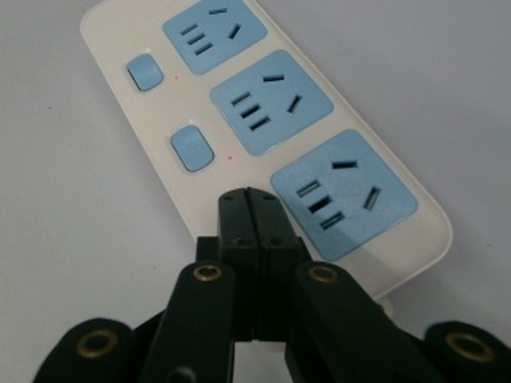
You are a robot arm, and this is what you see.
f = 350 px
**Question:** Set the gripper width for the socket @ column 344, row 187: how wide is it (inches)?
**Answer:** 1.3 in

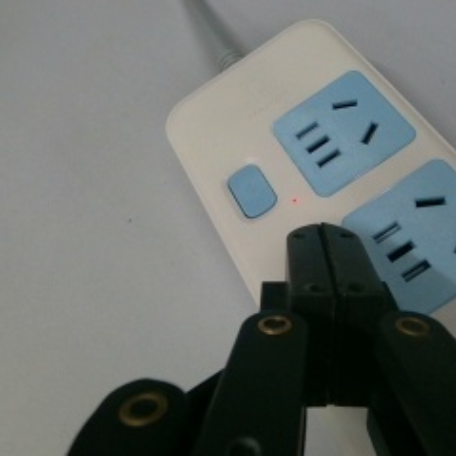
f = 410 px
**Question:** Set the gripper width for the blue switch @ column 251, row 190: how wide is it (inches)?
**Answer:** 0.4 in

